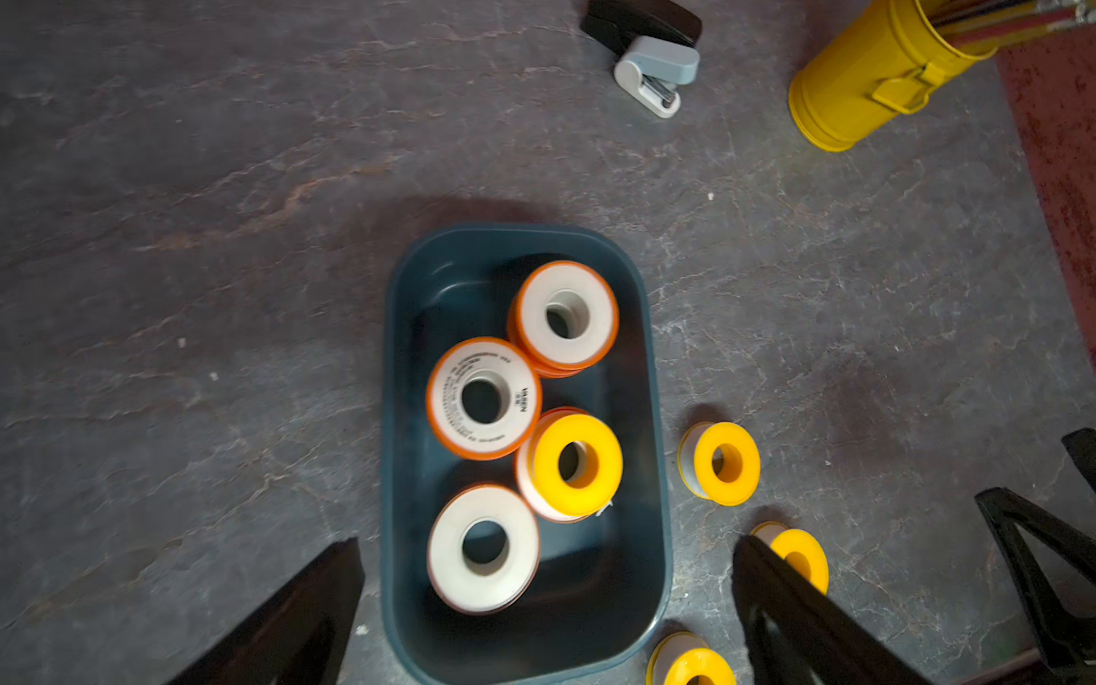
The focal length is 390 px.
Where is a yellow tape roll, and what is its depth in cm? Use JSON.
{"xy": [580, 495], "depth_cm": 23.8}
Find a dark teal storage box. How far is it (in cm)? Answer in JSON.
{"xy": [584, 617], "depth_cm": 25.0}
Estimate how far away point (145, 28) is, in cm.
27.9
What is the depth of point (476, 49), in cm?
33.4
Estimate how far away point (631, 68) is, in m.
0.338
